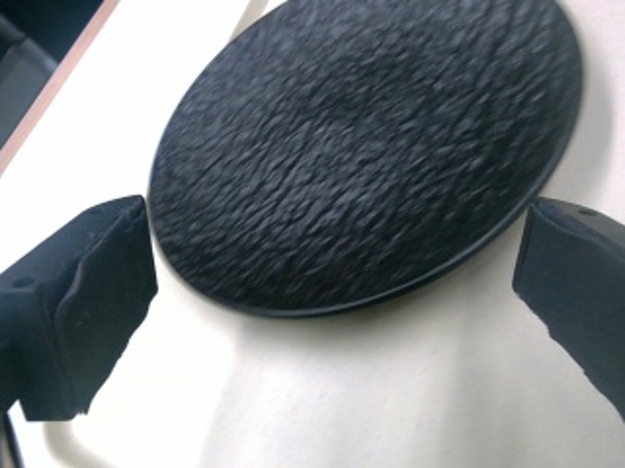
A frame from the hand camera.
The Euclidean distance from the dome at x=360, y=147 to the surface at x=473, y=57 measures 63 millimetres.
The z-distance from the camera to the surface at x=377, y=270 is 151 millimetres.
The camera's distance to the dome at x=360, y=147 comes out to 189 millimetres.
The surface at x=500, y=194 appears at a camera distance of 146 millimetres.
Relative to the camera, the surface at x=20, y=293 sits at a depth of 61 millimetres.
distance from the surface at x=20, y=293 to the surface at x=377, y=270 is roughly 112 millimetres
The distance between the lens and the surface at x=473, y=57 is 187 millimetres.
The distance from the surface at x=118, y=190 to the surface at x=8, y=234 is 116 millimetres.
